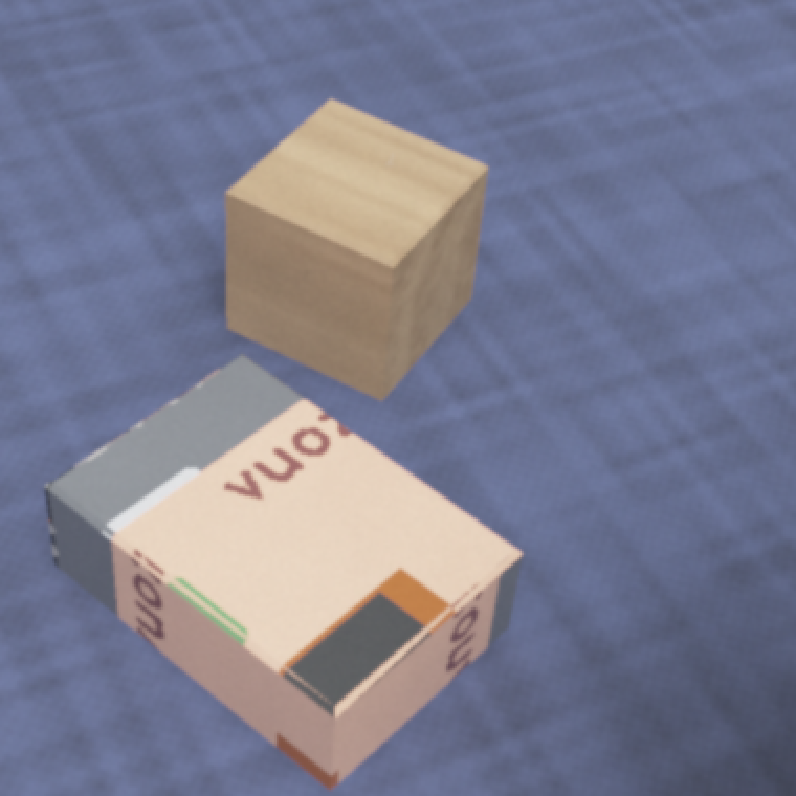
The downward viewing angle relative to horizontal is 45°.
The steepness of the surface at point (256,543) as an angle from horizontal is 0°.
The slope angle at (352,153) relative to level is 0°.
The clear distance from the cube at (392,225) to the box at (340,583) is 17 millimeters.
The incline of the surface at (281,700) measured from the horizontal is 90°.
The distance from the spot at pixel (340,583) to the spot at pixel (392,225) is 59 millimeters.
